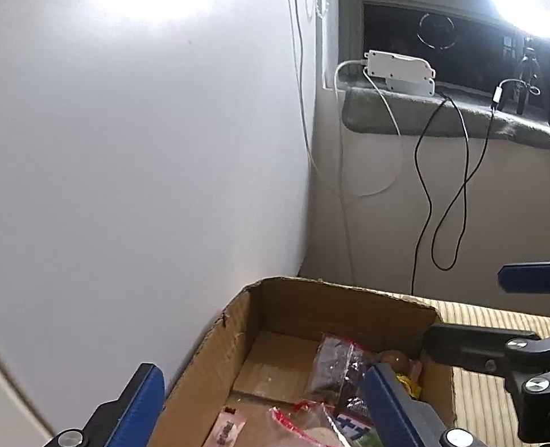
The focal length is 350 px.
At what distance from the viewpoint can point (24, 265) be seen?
98 mm

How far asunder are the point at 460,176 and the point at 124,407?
0.646 metres

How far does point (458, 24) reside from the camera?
114.4cm

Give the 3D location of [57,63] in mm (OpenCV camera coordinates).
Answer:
(-77, -62, 101)

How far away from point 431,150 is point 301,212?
0.874 feet

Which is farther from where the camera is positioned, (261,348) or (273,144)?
(273,144)

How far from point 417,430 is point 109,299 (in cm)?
13.7

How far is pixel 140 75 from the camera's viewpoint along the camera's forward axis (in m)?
0.151

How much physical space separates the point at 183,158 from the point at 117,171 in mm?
63

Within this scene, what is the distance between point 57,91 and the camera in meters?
0.104

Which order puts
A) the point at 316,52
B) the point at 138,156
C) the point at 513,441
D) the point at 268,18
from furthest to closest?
the point at 316,52 → the point at 268,18 → the point at 513,441 → the point at 138,156

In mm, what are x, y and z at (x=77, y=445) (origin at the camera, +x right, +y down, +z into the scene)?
(-47, 51, 61)

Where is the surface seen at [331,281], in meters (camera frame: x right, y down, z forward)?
(0.124, 0.124, 0.749)

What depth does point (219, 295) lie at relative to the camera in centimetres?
27.9

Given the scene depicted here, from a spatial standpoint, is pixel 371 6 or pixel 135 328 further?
pixel 371 6

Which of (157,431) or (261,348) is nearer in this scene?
(157,431)

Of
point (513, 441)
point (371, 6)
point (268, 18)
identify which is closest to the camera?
point (513, 441)

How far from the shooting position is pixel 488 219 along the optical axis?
591 mm

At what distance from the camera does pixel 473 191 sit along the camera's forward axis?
583 millimetres

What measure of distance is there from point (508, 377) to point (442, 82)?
1.460 meters

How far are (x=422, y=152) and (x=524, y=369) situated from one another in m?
0.565

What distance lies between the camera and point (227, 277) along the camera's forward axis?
0.973ft

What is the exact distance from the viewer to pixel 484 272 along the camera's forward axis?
631 mm
